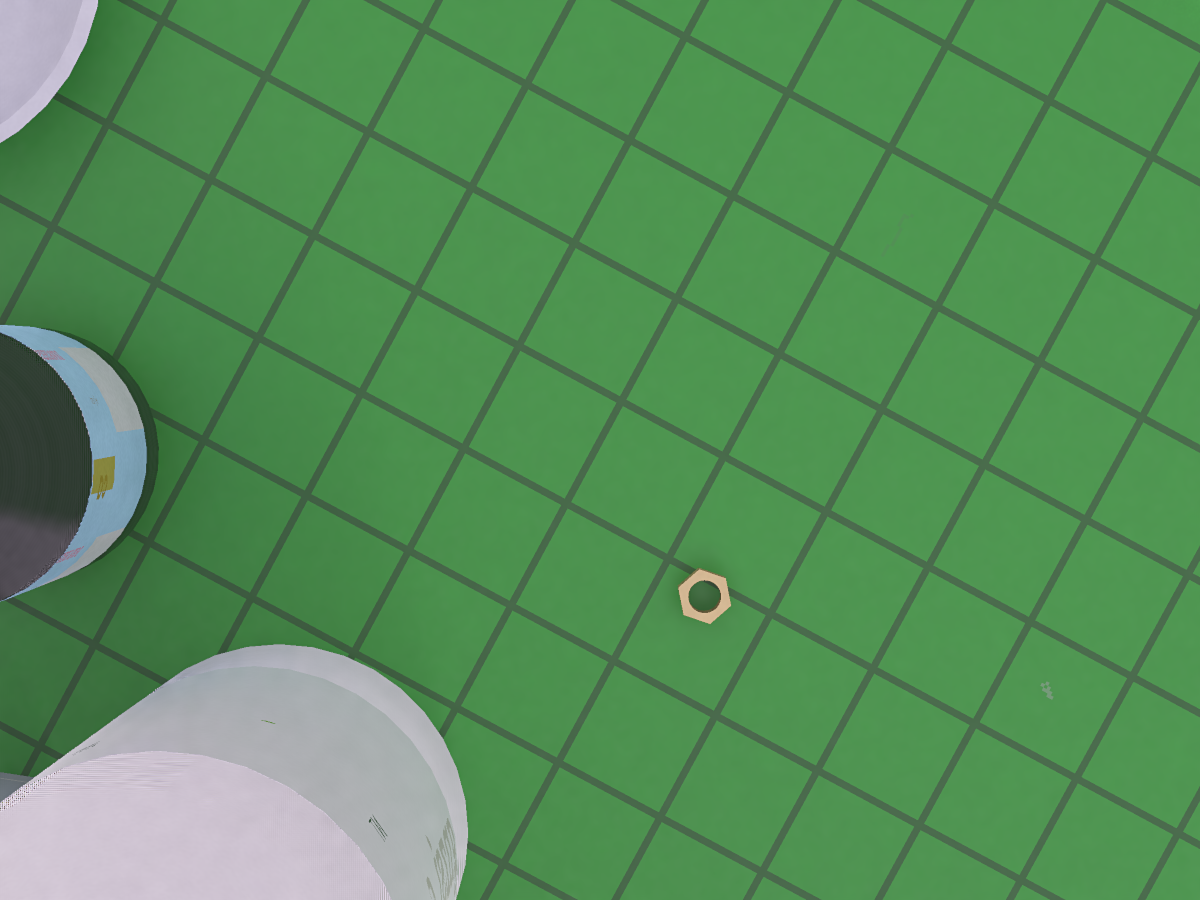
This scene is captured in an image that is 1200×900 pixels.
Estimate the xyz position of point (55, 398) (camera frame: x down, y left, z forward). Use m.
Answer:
(-0.009, 0.092, 0.455)

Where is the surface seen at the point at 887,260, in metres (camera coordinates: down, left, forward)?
(-0.038, -0.058, 0.538)

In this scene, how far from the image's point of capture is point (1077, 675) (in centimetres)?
54.1

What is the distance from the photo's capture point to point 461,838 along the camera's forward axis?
0.520 m

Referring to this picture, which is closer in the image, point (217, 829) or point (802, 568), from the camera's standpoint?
point (217, 829)

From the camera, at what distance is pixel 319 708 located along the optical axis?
46.7 cm

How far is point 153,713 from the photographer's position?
44.1cm

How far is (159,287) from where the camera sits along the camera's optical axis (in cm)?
53.8

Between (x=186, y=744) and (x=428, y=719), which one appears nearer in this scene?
(x=186, y=744)

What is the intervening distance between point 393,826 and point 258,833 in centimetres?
7.4

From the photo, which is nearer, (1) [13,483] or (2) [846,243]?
(1) [13,483]

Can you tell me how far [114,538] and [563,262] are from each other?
0.341ft

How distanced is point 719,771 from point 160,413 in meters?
0.133

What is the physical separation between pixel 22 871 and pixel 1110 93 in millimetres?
292

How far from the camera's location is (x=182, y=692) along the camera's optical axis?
18.43 inches

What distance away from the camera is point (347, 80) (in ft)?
1.761

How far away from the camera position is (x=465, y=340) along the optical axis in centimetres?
53.8
